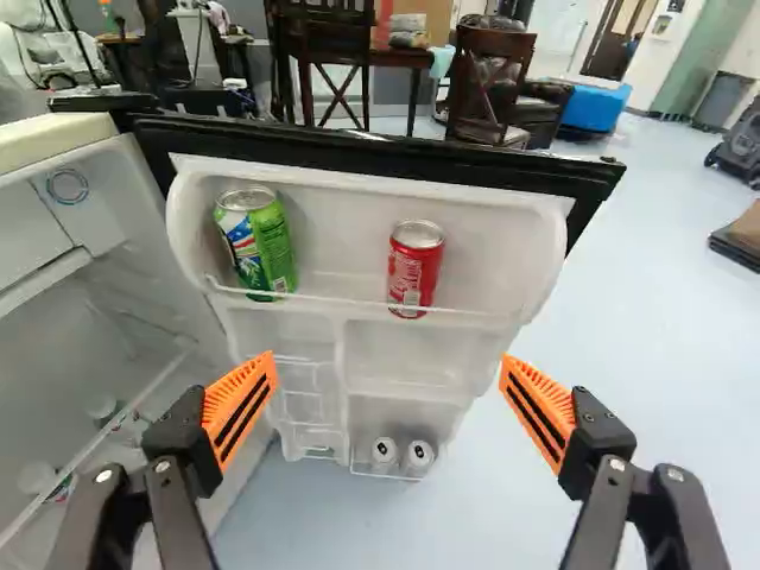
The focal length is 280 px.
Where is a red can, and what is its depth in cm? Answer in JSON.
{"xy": [415, 267], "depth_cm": 27.9}
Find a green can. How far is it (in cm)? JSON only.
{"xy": [263, 241], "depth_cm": 27.5}
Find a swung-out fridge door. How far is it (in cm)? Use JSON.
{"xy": [410, 361], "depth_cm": 46.0}
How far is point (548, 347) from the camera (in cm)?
114.7
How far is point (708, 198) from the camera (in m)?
2.44
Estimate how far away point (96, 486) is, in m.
0.09
